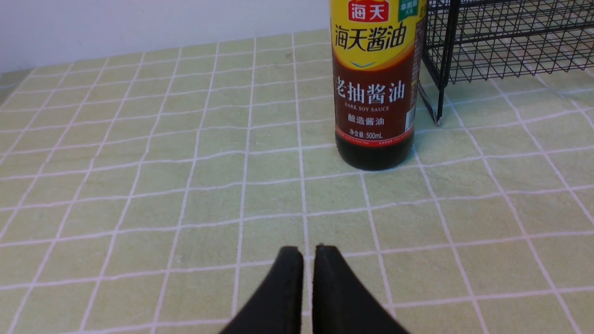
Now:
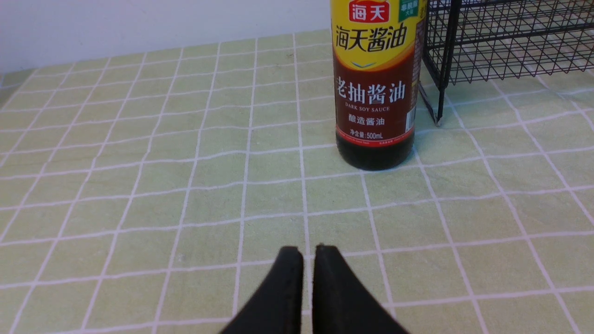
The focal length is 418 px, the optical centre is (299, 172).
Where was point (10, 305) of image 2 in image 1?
[8, 307]
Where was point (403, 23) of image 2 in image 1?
[402, 22]
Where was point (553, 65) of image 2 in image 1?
[553, 64]
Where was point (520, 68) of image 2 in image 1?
[520, 67]
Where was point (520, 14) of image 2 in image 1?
[519, 13]
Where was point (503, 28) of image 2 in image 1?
[502, 28]
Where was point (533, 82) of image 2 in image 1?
[532, 81]
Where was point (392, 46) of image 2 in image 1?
[392, 46]
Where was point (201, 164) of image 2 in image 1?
[200, 164]
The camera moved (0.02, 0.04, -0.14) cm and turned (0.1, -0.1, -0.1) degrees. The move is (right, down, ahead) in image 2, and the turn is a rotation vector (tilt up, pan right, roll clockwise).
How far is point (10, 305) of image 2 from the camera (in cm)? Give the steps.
Match in image 1: (8, 307)
Lens distortion: small
With the camera's turn undone = (8, 307) rotated by (-0.1, 0.1, 0.1) degrees = (9, 307)
Parallax in y = 307 - 305 = 2 px, too small to triangulate
Depth by eye ~ 27.7 cm
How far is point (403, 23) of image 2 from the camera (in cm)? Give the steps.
Match in image 1: (402, 22)
Lens distortion: small
With the camera's turn undone = (402, 22) rotated by (-0.1, 0.1, 0.1) degrees = (403, 23)
Parallax in x = 403 - 403 = 0 px, too small to triangulate
Depth by eye ~ 25.3 cm
